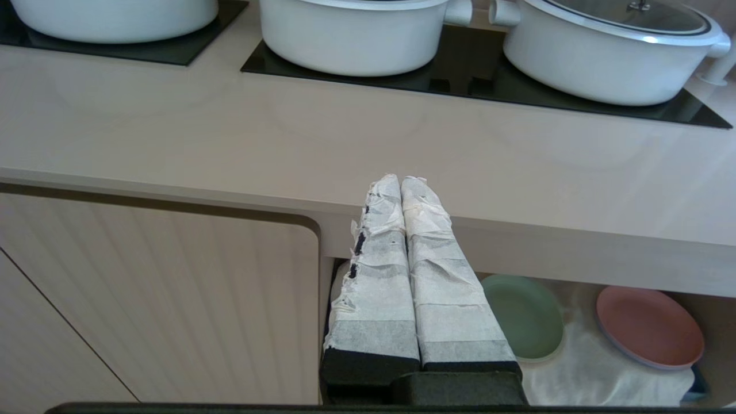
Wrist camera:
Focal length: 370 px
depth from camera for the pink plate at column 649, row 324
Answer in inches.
Roughly 31.5 in
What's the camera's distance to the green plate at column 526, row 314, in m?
Roughly 0.801 m
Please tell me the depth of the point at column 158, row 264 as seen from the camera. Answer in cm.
Roughly 47.0 cm
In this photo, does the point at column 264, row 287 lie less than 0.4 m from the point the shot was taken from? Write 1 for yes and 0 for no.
0
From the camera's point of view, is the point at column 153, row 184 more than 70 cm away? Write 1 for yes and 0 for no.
0
